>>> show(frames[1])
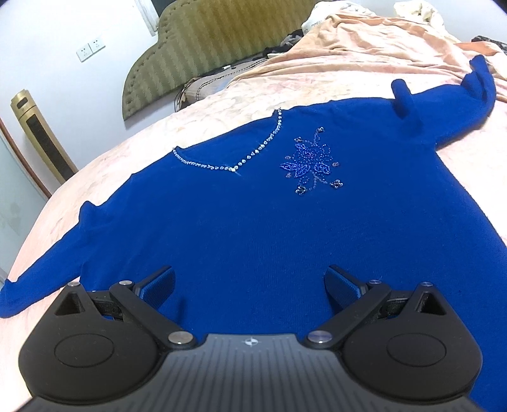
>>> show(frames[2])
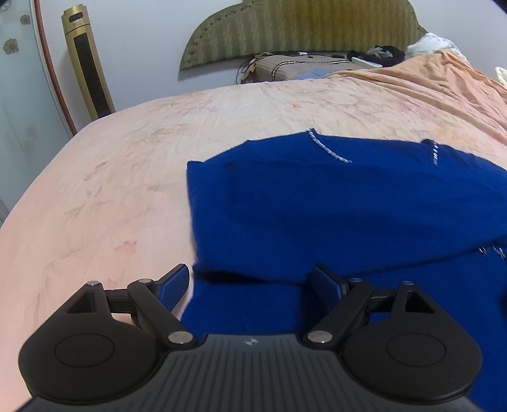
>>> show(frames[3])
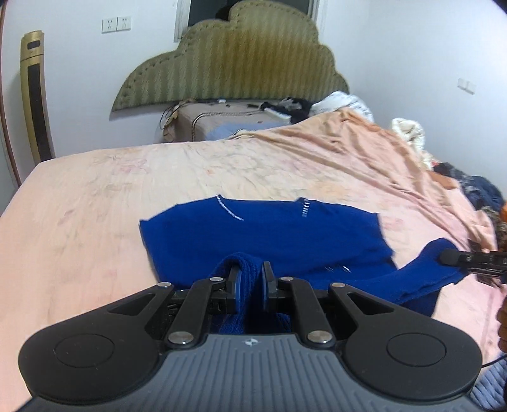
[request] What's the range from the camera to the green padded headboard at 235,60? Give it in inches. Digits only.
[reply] 52.9
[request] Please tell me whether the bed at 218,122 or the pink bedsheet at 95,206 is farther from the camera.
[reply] bed
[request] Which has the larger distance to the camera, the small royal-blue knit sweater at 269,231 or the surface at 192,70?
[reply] surface at 192,70
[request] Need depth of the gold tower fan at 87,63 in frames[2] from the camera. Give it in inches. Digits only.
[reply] 28.4
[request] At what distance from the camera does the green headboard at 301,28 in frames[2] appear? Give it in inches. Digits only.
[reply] 41.7
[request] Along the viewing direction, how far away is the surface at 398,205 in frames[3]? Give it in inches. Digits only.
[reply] 22.2
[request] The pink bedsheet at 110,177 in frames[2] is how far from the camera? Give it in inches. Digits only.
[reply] 11.5
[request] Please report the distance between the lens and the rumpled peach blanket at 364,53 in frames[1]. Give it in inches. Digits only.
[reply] 18.0
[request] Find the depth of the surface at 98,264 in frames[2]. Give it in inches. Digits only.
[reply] 7.3
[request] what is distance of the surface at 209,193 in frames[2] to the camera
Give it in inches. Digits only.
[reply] 8.8
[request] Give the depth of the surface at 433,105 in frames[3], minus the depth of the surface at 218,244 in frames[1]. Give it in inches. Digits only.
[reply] 50.8
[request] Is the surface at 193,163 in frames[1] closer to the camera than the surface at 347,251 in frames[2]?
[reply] No.
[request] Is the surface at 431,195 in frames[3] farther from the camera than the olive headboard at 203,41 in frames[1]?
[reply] No.
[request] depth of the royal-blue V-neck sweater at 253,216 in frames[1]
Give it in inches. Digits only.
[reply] 8.6
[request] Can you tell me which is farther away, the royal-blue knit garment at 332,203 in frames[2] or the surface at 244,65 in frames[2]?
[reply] surface at 244,65 in frames[2]
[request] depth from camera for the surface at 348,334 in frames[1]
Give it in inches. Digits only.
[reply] 2.4
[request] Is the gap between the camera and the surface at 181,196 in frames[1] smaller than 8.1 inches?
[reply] No.
